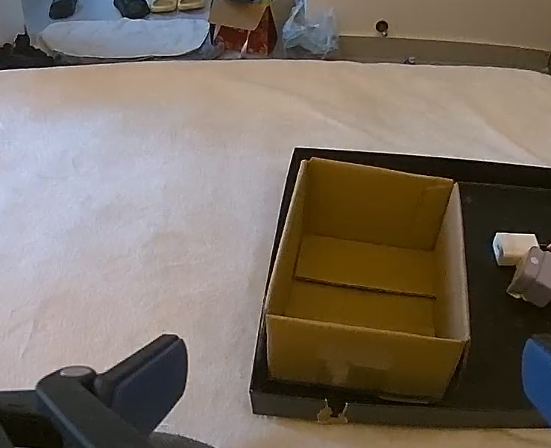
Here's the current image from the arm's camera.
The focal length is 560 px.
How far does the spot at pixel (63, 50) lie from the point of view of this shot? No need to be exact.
67 inches.
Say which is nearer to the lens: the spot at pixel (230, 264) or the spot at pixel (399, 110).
The spot at pixel (230, 264).
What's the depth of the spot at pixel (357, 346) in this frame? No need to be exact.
15 inches.
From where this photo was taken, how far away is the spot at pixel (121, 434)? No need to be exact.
3 inches.
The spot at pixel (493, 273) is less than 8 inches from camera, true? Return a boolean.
False
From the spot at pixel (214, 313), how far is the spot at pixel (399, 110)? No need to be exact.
16 inches.
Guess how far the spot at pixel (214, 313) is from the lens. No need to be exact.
19 inches.
